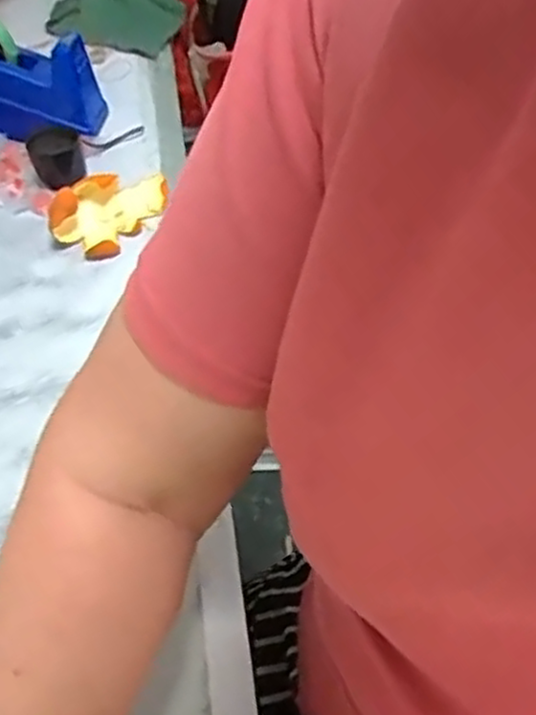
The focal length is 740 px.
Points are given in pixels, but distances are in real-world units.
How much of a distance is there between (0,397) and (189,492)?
306mm

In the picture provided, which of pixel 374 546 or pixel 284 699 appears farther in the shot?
pixel 284 699

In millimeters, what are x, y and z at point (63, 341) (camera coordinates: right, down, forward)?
(-166, -13, 602)

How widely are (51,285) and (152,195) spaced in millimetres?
138

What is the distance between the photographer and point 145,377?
288 millimetres

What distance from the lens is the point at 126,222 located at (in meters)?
0.71

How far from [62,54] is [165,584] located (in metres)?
0.65

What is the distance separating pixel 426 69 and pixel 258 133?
0.06 m

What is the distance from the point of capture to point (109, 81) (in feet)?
2.99

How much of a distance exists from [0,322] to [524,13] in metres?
0.53

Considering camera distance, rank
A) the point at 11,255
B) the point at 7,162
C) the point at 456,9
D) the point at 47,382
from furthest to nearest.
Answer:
the point at 7,162 → the point at 11,255 → the point at 47,382 → the point at 456,9

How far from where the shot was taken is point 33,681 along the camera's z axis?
28.2 centimetres

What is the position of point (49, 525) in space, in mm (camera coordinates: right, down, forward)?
(-89, 68, 295)

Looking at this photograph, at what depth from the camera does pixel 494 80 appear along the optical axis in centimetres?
18.3

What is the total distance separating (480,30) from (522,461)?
10.7 centimetres

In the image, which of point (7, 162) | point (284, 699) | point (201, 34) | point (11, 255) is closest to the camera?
point (284, 699)

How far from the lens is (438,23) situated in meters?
0.19

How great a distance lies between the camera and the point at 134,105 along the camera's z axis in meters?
0.87

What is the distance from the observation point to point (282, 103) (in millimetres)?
227

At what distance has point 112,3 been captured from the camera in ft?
3.40

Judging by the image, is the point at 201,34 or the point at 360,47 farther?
the point at 201,34

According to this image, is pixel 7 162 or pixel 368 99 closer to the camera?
pixel 368 99

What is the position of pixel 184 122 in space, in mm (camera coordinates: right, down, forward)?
(-103, -284, 927)
